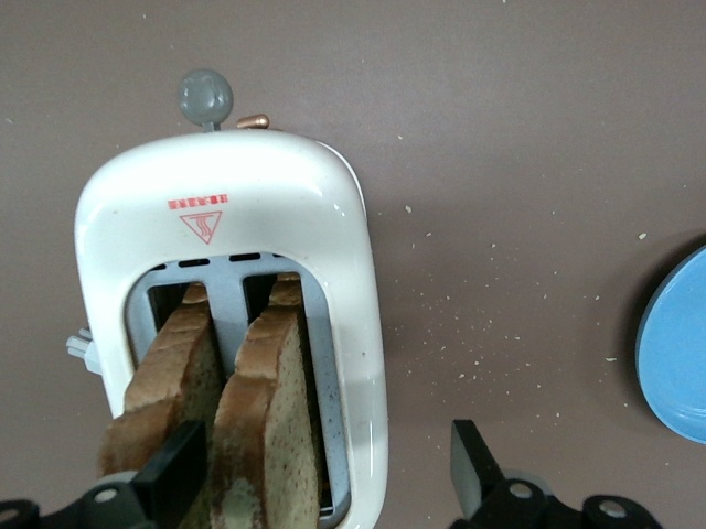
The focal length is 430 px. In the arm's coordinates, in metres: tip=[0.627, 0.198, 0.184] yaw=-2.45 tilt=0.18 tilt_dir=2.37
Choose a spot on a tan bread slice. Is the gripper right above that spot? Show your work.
Tan bread slice: pixel (266, 485)
Going straight down, the gripper lands at: (332, 386)
Offset right in the image ≈ -0.018 m
Offset up in the image ≈ 0.005 m (as if seen from straight overhead; perspective puts the point's pixel below the landing spot)
Image right, in the arm's axes = (cos(yaw), sin(yaw)) = (cos(-2.45), sin(-2.45)) = (-0.770, -0.638)
Image up, in the arm's axes = (-sin(yaw), cos(yaw)) = (0.638, -0.770)
Move = offset right × image right + offset up × image up = -0.018 × (-0.770, -0.638) + 0.005 × (0.638, -0.770) = (0.017, 0.008) m
Goal = tip + move = (0.627, 0.198) + (0.017, 0.008) = (0.644, 0.206) m
Length of the move = √(0.017² + 0.008²) = 0.019 m
Lined up (within 0.02 m)? 0.019 < 0.02, so yes
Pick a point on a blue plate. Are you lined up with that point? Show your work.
Blue plate: pixel (673, 327)
Going straight down, the gripper lands at: (332, 386)
Offset right in the image ≈ 0.286 m
Offset up in the image ≈ -0.046 m (as if seen from straight overhead; perspective puts the point's pixel above the landing spot)
Image right, in the arm's axes = (cos(yaw), sin(yaw)) = (cos(-2.45), sin(-2.45)) = (-0.770, -0.638)
Image up, in the arm's axes = (-sin(yaw), cos(yaw)) = (0.638, -0.770)
Move = offset right × image right + offset up × image up = 0.286 × (-0.770, -0.638) + (-0.046) × (0.638, -0.770) = (-0.250, -0.147) m
Goal = tip + move = (0.627, 0.198) + (-0.250, -0.147) = (0.377, 0.051) m
Length of the move = √((-0.250)² + (-0.147)²) = 0.290 m
Lined up (within 0.02 m)? 0.290 ≥ 0.02, so no
